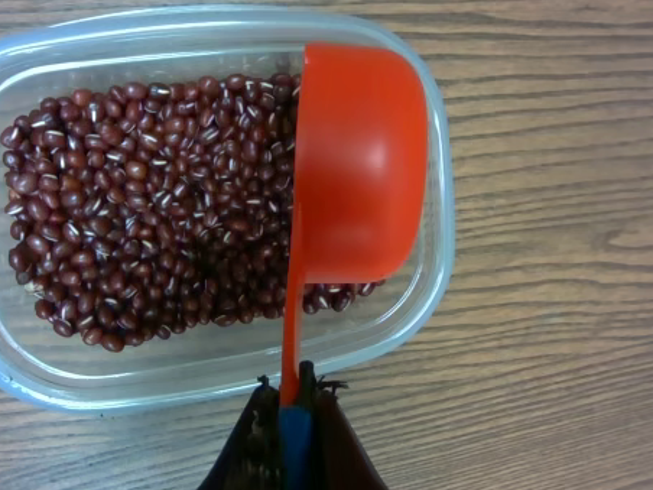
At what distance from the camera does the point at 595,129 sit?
26.0cm

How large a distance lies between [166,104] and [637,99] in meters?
0.25

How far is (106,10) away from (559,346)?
288 mm

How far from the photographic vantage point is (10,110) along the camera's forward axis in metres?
0.14

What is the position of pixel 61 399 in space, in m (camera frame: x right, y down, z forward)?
(-0.080, 0.046, 0.137)

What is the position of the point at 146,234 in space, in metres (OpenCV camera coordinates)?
(-0.065, -0.004, 0.168)

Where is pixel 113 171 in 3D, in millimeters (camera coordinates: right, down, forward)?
(-74, -26, 159)

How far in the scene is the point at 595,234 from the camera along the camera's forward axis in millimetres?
271

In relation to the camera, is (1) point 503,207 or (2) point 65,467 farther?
(1) point 503,207

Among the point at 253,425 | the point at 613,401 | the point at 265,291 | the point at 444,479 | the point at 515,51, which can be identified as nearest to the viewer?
the point at 253,425

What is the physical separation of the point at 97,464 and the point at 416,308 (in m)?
0.17

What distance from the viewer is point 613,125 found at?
0.26m

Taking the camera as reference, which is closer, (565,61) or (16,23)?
(16,23)

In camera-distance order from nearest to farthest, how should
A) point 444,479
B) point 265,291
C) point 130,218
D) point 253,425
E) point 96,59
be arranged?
point 253,425 → point 96,59 → point 130,218 → point 265,291 → point 444,479

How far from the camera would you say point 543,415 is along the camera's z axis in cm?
28.1

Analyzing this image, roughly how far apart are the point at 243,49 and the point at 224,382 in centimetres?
10.7

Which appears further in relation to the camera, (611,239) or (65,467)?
(611,239)

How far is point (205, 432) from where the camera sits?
22.8cm

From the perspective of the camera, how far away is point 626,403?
29.6cm

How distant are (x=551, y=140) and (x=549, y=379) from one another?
0.446 ft

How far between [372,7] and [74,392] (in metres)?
0.20

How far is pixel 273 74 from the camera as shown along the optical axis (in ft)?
0.57

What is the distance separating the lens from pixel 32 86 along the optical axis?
135mm
